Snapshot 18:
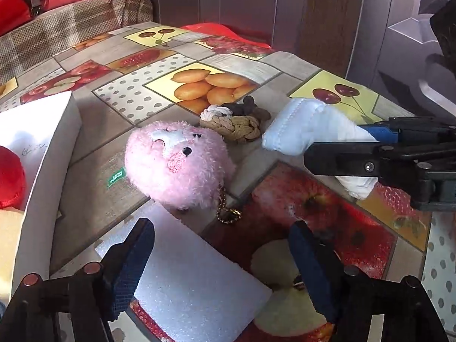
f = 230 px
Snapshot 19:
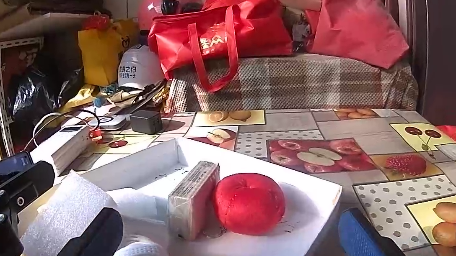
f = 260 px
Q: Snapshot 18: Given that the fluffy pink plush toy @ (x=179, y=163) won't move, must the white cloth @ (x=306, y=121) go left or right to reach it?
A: Left
